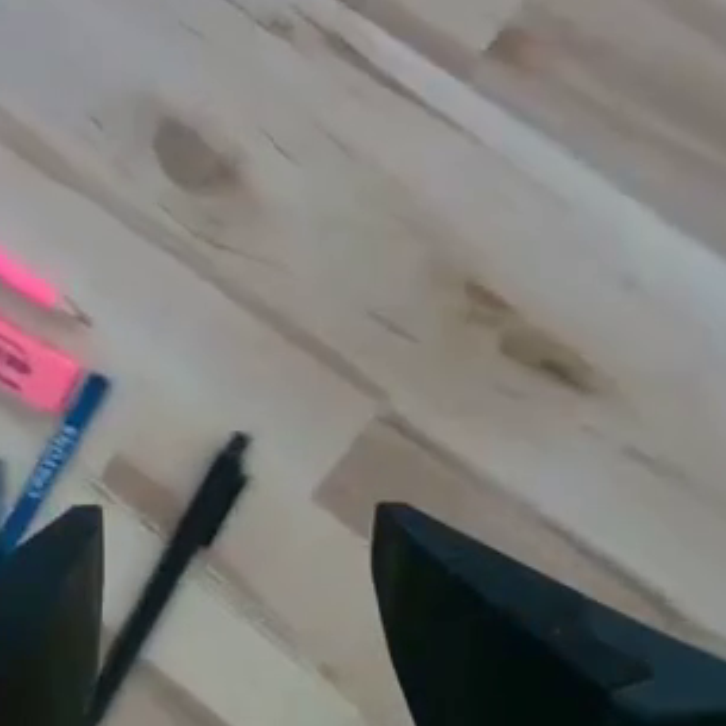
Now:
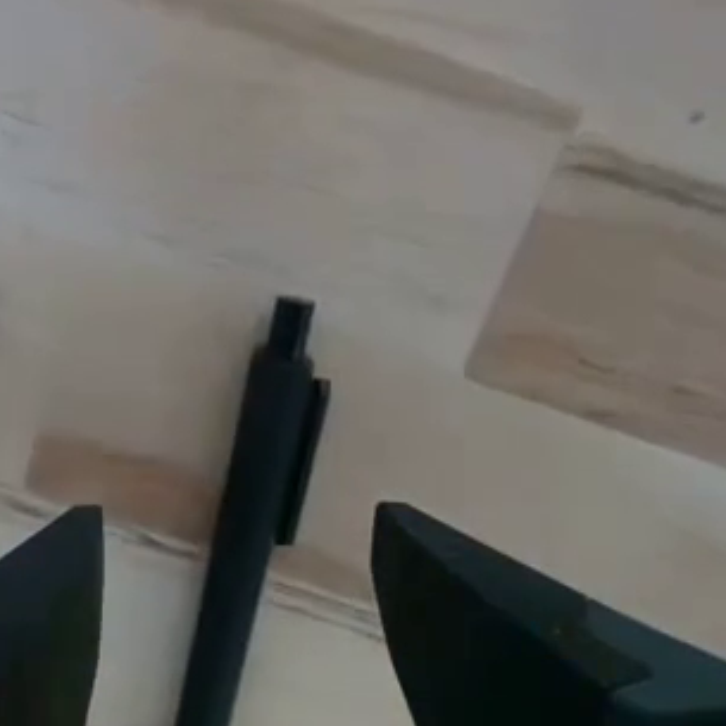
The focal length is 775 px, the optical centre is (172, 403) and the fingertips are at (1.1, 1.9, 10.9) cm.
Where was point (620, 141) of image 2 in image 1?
[405, 415]
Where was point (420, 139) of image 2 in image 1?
[317, 384]
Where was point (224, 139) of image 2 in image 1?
[235, 356]
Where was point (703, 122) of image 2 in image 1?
[443, 417]
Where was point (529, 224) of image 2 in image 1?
[356, 438]
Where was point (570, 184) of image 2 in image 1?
[377, 425]
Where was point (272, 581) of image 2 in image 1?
[194, 564]
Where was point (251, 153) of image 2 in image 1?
[244, 365]
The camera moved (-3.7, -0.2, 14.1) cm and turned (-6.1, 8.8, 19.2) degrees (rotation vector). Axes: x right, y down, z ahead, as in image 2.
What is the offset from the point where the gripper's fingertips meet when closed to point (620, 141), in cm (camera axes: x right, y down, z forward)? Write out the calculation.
Same point in image 1: (405, 415)
Lens distortion: small
With the camera's turn undone = (405, 415) rotated by (6.1, -8.8, -19.2) degrees = (261, 278)
Disparity in x = 261 − 620 = -359 px
Pixels from centre = 261 − 172 = 89 px
Depth = (focal length × move right − pixels from centre × move ahead) / disparity = (775 × (-3.7) − 89 × 14.1) / (-359) = (-2867.5 − 1254.9) / (-359) = -4122.4 / (-359) = 11.5 cm
Right of the camera = (x − centre x) × depth / focal length = (620 − 172) × 11.5 / 775 = 6.6 cm
Down from the camera = (y − centre y) × depth / focal length = (141 − 403) × 11.5 / 775 = -3.9 cm
From the fingertips = (right, down, depth) − fingertips = (6.6, -3.9, 11.5) − (1.1, 1.9, 10.9) = (5.5, -5.8, 0.6) cm
Between the fingers? no
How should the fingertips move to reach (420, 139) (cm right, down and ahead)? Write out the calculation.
Same point in image 1: (317, 384)
Lens distortion: small
With the camera's turn undone = (317, 384) rotated by (6.1, -8.8, -19.2) degrees = (171, 276)
Disparity in x = 171 − 420 = -249 px
Pixels from centre = 171 − 172 = -1 px
Depth = (focal length × move right − pixels from centre × move ahead) / disparity = (775 × (-3.7) − (-1) × 14.1) / (-249) = (-2867.5 − (-14.1)) / (-249) = -2853.4 / (-249) = 11.5 cm
Right of the camera = (x − centre x) × depth / focal length = (420 − 172) × 11.5 / 775 = 3.7 cm
Down from the camera = (y − centre y) × depth / focal length = (139 − 403) × 11.5 / 775 = -3.9 cm
From the fingertips = (right, down, depth) − fingertips = (3.7, -3.9, 11.5) − (1.1, 1.9, 10.9) = (2.6, -5.8, 0.6) cm
Between the fingers? no
